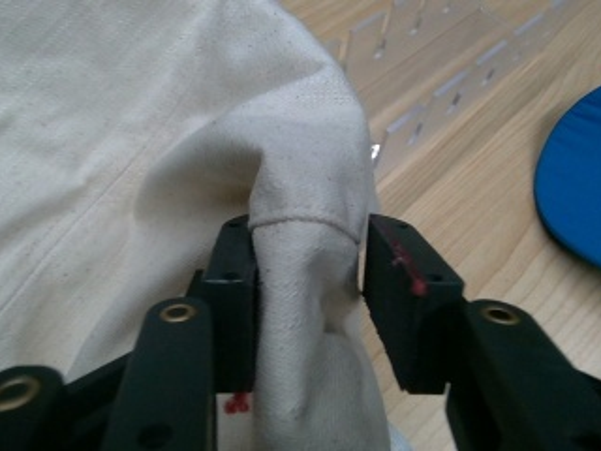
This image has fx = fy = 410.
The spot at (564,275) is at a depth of 0.284 meters.
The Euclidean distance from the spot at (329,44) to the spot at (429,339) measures 0.327 meters.
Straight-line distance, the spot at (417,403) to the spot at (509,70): 0.300 meters.
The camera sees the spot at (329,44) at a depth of 0.353 meters.
